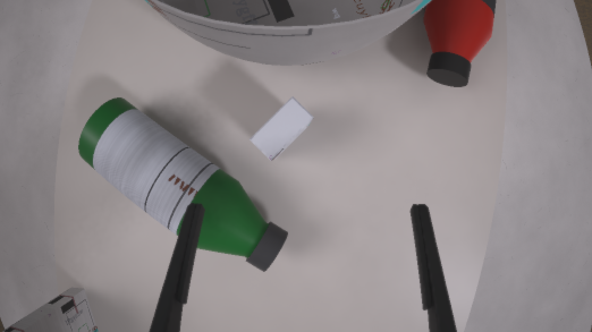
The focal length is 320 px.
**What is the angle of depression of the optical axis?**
87°

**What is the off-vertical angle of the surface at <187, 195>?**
75°

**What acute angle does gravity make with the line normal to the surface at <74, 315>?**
90°

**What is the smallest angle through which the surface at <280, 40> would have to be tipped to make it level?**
89°

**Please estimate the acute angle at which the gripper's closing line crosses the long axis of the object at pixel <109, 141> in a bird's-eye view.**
33°

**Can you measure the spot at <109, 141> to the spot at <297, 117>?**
11 cm

